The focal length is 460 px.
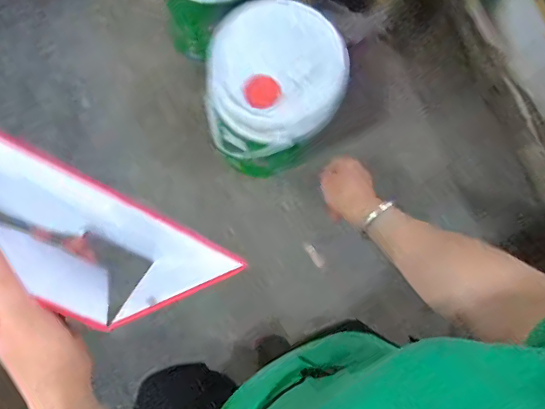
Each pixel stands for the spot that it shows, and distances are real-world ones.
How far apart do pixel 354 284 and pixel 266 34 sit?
694 mm

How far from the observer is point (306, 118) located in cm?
114.7

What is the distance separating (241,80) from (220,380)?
65.0cm

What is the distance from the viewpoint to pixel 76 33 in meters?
1.39

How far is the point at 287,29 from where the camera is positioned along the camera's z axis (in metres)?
1.11

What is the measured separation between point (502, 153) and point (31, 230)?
136.5 cm

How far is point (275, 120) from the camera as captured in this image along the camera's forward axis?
1.09 meters

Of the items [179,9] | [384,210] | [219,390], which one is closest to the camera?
[384,210]

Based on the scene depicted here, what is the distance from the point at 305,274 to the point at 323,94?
52.3 cm

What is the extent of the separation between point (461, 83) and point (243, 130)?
77.5 centimetres

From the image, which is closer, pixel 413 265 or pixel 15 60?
pixel 413 265

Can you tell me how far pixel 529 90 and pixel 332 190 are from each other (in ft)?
3.29

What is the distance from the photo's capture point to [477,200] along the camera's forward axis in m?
1.51

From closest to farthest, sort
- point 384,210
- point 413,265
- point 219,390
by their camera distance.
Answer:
point 413,265 → point 384,210 → point 219,390

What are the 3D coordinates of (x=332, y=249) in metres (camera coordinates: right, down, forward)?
(0.165, 0.131, 1.335)

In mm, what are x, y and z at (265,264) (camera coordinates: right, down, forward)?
(-24, 189, 1428)

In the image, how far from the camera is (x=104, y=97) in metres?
1.45

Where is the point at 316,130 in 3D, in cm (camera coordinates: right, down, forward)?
(10.0, -17.6, 116.8)

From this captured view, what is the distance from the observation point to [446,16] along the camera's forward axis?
4.756ft

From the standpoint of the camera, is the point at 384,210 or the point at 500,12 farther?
the point at 500,12

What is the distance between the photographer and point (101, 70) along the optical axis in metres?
1.43

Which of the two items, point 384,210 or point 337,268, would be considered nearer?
point 384,210

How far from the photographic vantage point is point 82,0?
4.470ft
